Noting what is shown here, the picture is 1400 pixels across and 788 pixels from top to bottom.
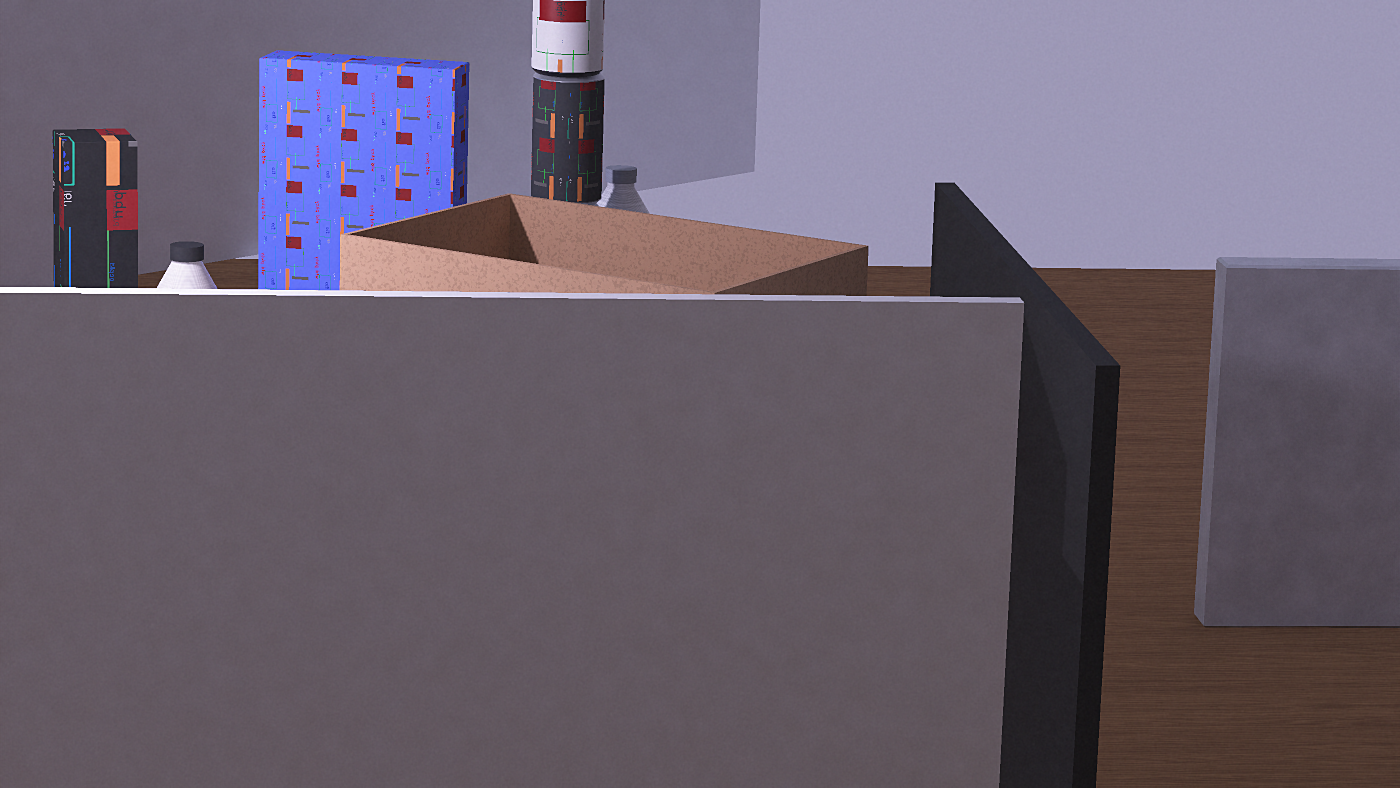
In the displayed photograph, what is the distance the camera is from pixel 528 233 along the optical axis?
11.652 feet

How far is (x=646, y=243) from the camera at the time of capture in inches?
137.22

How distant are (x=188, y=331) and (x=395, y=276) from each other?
41.0 centimetres

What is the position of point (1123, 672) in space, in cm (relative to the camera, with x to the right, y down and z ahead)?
(59.4, 39.0, 540.3)

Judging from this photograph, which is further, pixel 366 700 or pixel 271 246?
pixel 271 246

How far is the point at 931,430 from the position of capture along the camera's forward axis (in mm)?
3011

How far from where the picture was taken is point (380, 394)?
9.714 feet

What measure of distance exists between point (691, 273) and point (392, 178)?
32.3 centimetres

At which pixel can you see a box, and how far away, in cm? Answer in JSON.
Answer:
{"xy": [95, 208], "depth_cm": 350.5}

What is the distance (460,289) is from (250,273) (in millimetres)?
4649

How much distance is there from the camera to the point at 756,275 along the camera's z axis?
343.0 centimetres

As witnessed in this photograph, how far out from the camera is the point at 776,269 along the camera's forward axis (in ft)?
11.21

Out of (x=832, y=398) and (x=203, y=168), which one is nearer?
(x=832, y=398)

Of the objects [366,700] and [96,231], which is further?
[96,231]

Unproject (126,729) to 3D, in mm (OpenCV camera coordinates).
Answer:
(-447, 261, 3003)

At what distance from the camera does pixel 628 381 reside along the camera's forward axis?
2.98m

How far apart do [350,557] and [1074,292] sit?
16.681 feet

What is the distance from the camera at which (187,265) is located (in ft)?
11.24
